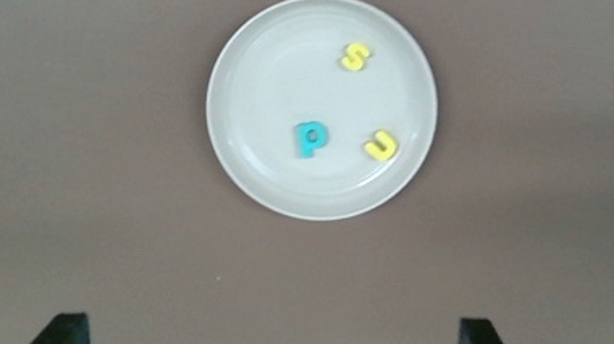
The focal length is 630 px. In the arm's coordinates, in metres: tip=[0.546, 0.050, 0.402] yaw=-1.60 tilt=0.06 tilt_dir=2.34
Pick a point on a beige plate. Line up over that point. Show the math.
Beige plate: at (270, 168)
Spot straight below the gripper: (321, 101)
Offset right in the image ≈ -0.047 m
Offset up in the image ≈ -0.061 m
Image right, in the arm's axes = (cos(yaw), sin(yaw)) = (cos(-1.60), sin(-1.60)) = (-0.029, -1.000)
Image up, in the arm's axes = (-sin(yaw), cos(yaw)) = (1.000, -0.029)
Move = offset right × image right + offset up × image up = -0.047 × (-0.029, -1.000) + (-0.061) × (1.000, -0.029) = (-0.060, 0.049) m
Target = tip + move = (0.546, 0.050) + (-0.060, 0.049) = (0.486, 0.099) m
Length of the move = √((-0.060)² + 0.049²) = 0.077 m
Lined up before the move (within 0.02 m)? 0.077 ≥ 0.02, so no
